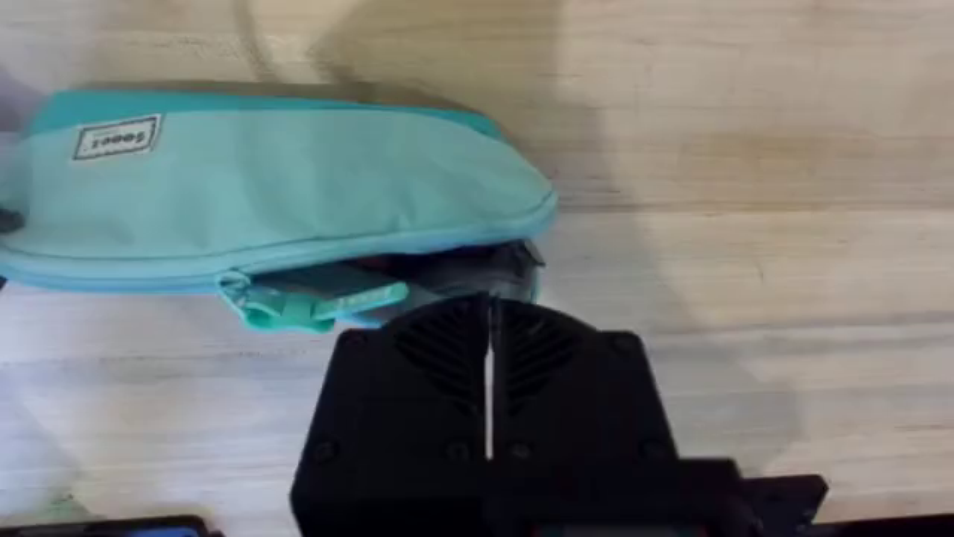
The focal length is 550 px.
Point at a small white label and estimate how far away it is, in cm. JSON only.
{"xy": [127, 136], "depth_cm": 22.1}
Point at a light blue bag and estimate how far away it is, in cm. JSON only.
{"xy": [181, 193], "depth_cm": 20.7}
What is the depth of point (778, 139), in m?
0.299
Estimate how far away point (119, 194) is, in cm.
20.7
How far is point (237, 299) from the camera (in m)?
0.191
